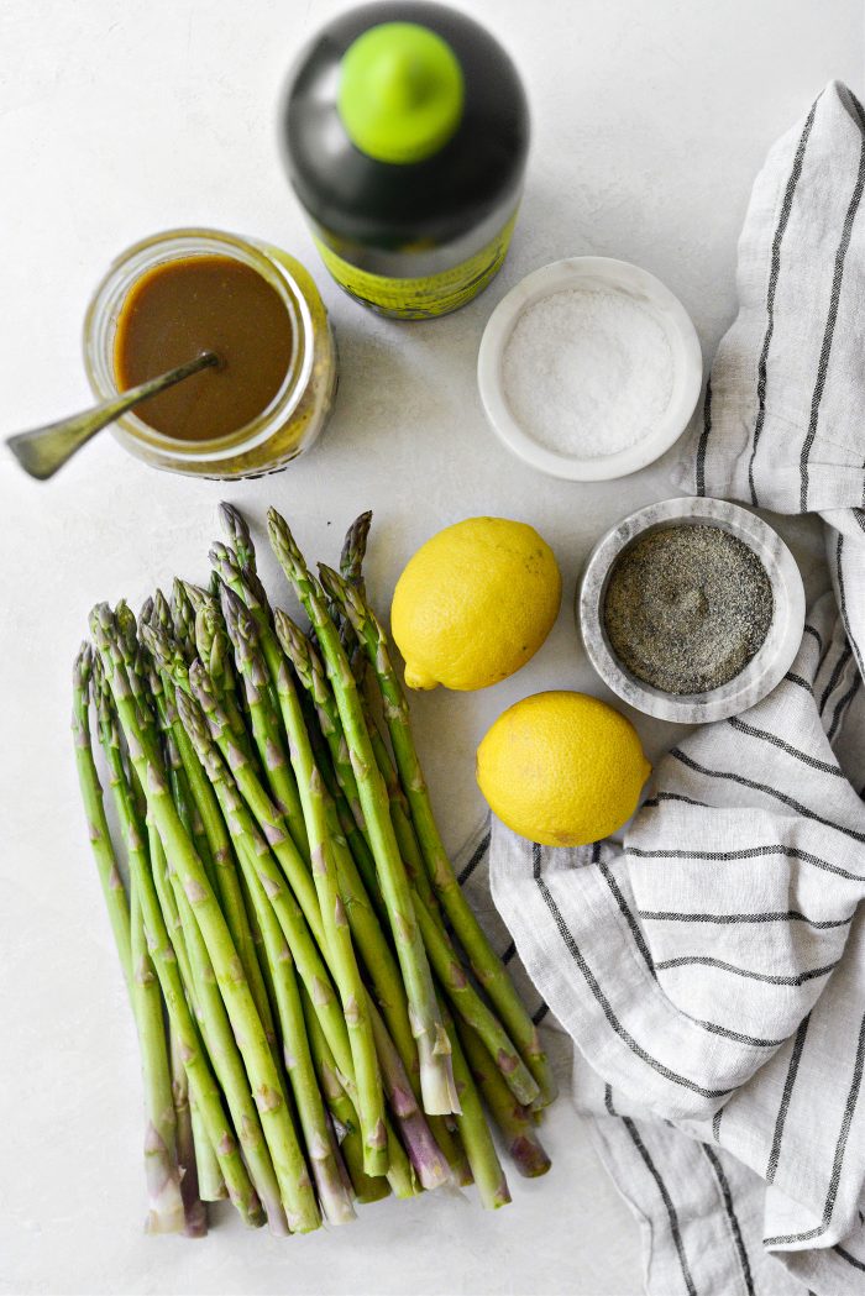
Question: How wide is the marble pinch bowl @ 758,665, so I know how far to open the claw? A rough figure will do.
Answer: Roughly 7 cm.

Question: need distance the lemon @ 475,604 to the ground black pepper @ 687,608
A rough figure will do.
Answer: The distance is about 7 cm.

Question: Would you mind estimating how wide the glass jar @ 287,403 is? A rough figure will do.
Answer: roughly 8 cm

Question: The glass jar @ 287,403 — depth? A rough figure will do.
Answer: Roughly 42 cm.

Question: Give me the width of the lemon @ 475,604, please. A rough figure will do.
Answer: I'd estimate 6 cm.

